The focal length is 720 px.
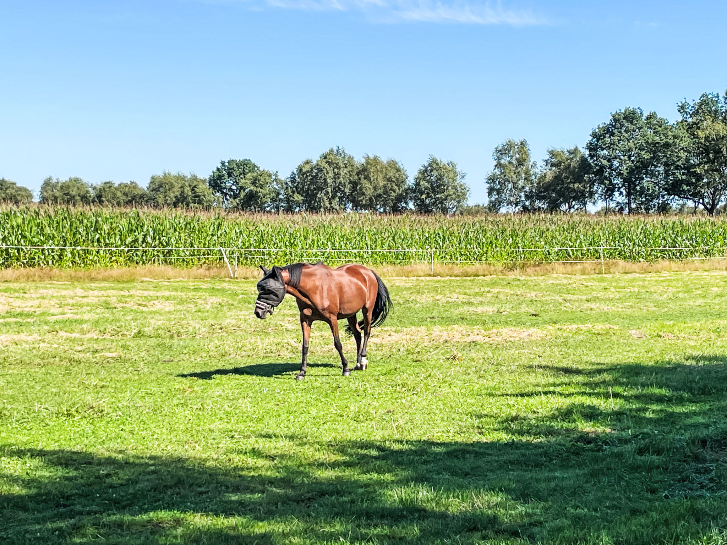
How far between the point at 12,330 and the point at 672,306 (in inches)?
791

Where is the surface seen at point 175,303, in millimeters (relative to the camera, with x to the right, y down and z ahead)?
(-6404, 1044, 24438)

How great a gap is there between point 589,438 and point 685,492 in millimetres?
2119

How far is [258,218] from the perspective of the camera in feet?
138

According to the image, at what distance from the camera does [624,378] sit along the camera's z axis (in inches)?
453

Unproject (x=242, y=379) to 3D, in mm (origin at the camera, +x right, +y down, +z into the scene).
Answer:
(-2102, 1862, 12461)

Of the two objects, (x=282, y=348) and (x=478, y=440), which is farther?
(x=282, y=348)

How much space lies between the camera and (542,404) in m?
9.80

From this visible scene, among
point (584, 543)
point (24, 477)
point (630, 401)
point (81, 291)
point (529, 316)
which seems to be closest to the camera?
point (584, 543)

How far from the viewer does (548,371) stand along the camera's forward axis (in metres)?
12.5

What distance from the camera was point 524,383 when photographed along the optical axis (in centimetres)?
1145

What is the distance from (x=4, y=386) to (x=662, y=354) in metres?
12.0

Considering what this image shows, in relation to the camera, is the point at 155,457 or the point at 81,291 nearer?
the point at 155,457

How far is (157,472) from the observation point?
7.32m

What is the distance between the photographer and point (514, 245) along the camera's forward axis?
4462 centimetres

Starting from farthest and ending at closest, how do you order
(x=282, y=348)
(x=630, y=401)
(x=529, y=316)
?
(x=529, y=316) → (x=282, y=348) → (x=630, y=401)

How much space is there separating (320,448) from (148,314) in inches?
576

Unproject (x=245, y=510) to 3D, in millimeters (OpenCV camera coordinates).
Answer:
(-987, 1990, 6008)

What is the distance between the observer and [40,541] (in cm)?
527

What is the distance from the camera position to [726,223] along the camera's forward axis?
5028 cm

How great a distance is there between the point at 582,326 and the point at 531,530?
14.5m

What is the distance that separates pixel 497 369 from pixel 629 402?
333 cm
